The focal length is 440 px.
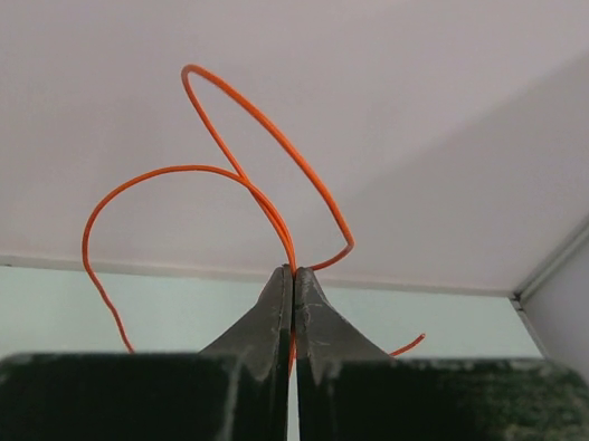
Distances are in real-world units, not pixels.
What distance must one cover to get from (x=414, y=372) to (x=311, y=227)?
2.638ft

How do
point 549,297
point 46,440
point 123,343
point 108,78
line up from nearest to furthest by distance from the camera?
1. point 46,440
2. point 108,78
3. point 123,343
4. point 549,297

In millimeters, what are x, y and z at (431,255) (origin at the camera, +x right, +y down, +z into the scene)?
(301, 76, 951)

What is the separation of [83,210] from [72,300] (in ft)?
0.509

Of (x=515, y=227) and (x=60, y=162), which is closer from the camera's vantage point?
(x=60, y=162)

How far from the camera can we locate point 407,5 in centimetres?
57.6

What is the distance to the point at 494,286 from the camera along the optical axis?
3.513 feet

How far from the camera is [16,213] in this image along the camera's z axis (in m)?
0.723

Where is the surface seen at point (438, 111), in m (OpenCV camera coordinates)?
(0.232, -0.176, 0.698)

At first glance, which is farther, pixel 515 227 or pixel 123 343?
pixel 515 227

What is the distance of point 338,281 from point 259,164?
35.5 centimetres

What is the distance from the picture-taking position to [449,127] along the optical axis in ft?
2.374

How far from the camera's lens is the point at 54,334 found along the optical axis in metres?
0.689

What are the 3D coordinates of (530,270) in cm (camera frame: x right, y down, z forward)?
(57.2, 12.2, 104.7)

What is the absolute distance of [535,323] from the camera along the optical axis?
3.486 feet

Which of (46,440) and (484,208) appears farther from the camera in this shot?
(484,208)

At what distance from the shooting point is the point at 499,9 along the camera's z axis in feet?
1.958

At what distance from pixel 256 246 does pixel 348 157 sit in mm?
255

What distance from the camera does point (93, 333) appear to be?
2.325 ft

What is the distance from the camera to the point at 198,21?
558mm

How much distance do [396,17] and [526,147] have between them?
0.368 meters

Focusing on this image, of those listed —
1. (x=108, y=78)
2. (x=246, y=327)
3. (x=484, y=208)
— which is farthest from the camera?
(x=484, y=208)

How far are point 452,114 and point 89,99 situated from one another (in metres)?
0.550
